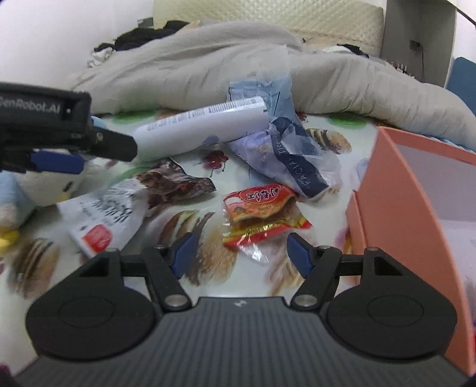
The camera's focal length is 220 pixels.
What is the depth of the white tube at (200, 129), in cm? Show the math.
Actual size ≈ 5.4 cm
Endpoints: (195, 109), (204, 144)
Size in pixels = √((204 − 195)² + (144 − 109)²) = 36 px
Distance from the camera = focal length × actual size ÷ size in pixels = 220 × 5.4 ÷ 36 = 33.0 cm
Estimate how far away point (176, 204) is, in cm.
26.4
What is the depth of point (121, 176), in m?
0.31
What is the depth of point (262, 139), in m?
0.29
